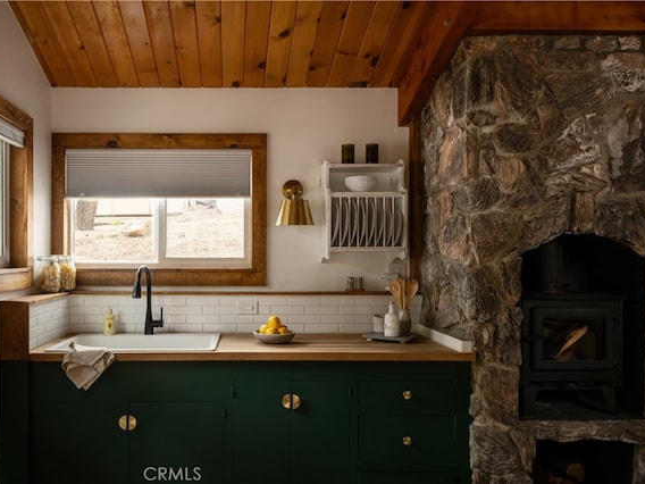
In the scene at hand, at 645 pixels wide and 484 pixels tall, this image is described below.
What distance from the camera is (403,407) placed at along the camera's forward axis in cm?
262

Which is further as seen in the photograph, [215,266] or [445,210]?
[215,266]

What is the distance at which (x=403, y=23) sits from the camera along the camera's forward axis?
9.36 feet

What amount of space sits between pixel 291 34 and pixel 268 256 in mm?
1415

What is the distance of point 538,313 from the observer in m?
2.56

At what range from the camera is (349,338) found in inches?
122

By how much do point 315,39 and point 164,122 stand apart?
3.79 ft

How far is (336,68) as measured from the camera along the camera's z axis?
319 cm

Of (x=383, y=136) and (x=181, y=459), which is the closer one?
(x=181, y=459)

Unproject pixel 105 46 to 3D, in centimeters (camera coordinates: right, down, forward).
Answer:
(-134, -120, 295)

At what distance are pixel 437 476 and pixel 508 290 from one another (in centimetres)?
107

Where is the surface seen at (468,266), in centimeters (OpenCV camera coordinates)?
(74, 12, 249)

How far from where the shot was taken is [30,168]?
9.50ft

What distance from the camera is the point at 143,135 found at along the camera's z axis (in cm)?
324

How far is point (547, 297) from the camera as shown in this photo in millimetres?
2561

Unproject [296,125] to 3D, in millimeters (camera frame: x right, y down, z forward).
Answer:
(-176, -799, 3331)

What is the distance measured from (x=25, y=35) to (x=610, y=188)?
3364 millimetres

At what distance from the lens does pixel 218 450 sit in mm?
2588

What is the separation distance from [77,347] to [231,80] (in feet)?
6.26

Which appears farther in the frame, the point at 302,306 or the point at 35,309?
the point at 302,306

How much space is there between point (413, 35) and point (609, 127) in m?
1.14
